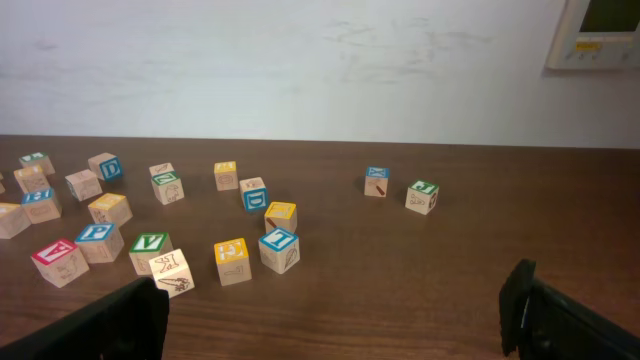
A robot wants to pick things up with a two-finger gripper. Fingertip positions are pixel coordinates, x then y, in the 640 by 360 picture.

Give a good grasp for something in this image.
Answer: [[33, 276], [126, 237]]

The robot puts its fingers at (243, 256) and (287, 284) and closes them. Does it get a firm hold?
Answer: No

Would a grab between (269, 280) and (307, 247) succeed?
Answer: Yes

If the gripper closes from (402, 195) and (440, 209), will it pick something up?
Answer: Yes

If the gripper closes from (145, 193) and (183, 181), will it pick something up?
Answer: Yes

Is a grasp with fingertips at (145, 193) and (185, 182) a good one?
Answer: Yes

